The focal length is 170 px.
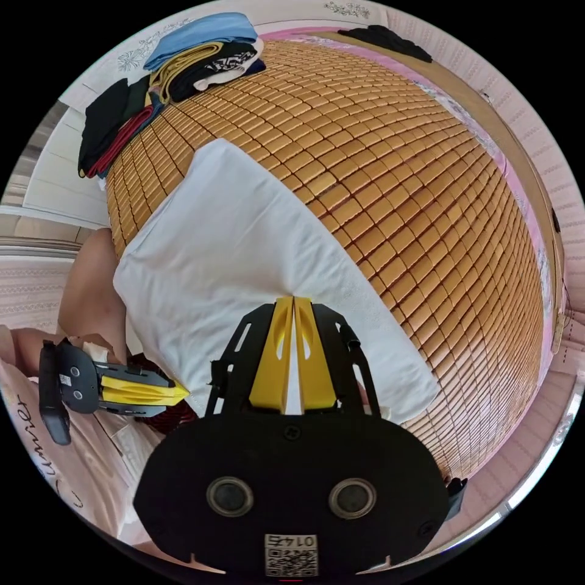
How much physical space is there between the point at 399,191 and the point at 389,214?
38 millimetres

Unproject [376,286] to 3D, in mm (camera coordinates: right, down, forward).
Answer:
(87, -13, 168)

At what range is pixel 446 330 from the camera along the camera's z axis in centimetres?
16.3

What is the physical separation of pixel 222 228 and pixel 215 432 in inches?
7.09

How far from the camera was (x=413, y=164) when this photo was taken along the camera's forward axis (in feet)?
0.493

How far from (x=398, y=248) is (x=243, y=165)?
0.201 meters

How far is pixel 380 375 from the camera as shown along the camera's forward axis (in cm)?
15.6

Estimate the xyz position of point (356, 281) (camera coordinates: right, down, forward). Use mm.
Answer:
(58, -16, 151)

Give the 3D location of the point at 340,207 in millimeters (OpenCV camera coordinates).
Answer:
(51, -98, 164)

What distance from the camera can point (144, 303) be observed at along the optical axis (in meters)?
0.183

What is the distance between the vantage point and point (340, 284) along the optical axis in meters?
0.155

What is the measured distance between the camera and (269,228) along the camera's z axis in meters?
0.163

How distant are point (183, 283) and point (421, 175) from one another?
331mm

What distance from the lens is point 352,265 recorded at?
0.496 ft

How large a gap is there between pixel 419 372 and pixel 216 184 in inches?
12.38

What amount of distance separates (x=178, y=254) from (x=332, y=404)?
0.213 meters

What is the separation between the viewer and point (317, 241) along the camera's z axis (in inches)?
6.28

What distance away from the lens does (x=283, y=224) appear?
0.162 meters
